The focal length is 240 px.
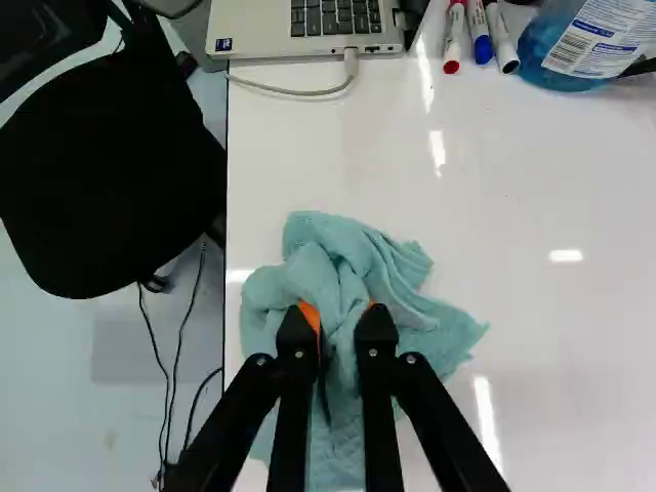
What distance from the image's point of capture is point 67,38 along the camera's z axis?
0.471 m

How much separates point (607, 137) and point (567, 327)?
0.211m

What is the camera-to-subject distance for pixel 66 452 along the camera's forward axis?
87.2cm

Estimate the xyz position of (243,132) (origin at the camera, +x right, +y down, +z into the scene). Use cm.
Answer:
(-9.4, -12.6, 25.0)

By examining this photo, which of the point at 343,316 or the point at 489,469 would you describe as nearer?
the point at 489,469

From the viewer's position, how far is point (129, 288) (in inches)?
39.37

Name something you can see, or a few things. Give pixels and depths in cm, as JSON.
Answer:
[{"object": "laptop", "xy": [308, 22], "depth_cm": 27.0}, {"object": "green towel", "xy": [354, 257], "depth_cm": 14.8}]

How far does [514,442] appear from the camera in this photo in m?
0.189

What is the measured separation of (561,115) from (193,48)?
57.27 inches

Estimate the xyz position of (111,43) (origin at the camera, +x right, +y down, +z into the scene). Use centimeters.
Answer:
(-120.4, -113.9, 125.4)

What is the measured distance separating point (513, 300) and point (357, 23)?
331 mm

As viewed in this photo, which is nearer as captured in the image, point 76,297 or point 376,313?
point 376,313

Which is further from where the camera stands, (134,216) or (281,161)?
(134,216)

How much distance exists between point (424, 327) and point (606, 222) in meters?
0.224

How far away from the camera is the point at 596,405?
0.636ft

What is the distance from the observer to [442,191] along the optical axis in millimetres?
237

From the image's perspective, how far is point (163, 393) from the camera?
91.5 centimetres

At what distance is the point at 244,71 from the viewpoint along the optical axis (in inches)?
10.60
